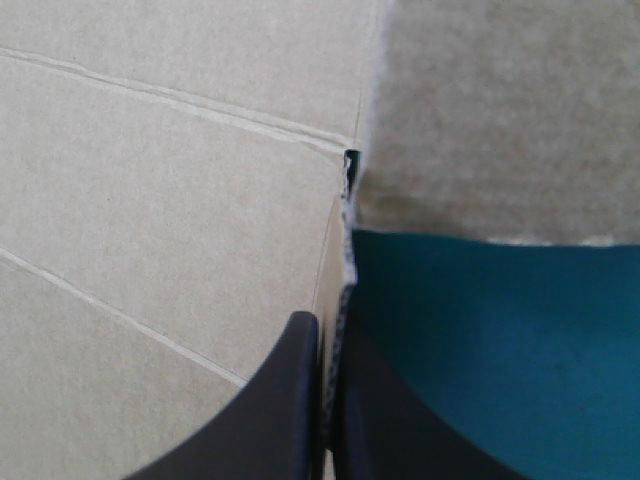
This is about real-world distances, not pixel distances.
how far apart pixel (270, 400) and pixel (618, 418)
The distance of pixel (270, 400) from pixel (618, 418) is about 10.5 cm.
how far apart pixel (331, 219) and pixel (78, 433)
The distance of pixel (331, 219) from pixel (78, 433) is about 20.1 cm.
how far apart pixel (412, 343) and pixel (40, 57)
The distance of pixel (412, 343) from pixel (40, 57) is about 20.6 cm.
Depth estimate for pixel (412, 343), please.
Pixel (412, 343) has a depth from the camera of 15.9 cm.
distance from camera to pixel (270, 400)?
From the viewpoint of this photo, pixel (270, 400) is 8.0 cm away.
